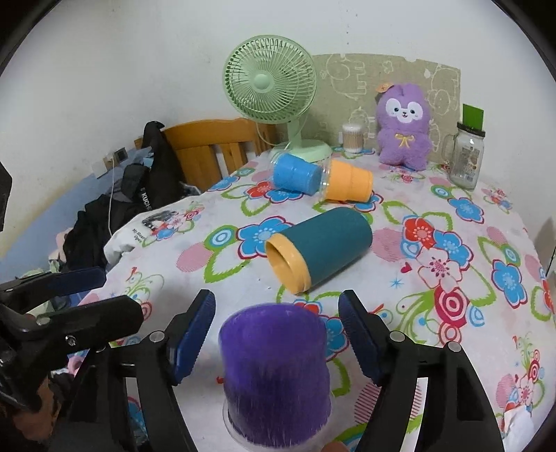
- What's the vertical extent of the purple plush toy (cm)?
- about 18.5 cm
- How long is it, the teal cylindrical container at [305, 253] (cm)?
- about 11.9 cm
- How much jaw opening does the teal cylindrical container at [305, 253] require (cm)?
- about 6.2 cm
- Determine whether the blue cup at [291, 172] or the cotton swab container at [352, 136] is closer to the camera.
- the blue cup
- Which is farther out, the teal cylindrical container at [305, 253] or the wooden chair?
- the wooden chair
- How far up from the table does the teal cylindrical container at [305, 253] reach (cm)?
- about 5.7 cm
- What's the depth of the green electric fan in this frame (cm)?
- about 34.6 cm
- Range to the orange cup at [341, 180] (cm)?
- about 30.2 cm
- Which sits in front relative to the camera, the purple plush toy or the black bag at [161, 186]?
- the purple plush toy
